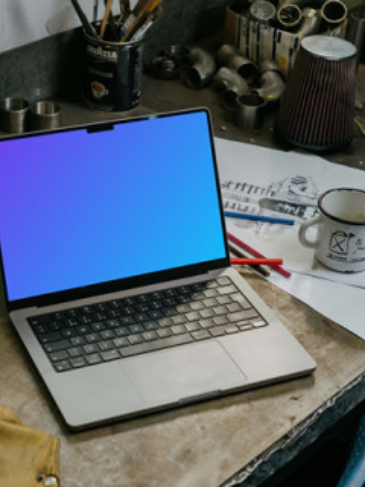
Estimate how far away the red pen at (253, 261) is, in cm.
108.1
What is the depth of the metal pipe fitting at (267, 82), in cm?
149.4
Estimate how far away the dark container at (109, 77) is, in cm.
140.3
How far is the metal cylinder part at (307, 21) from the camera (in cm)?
153.6
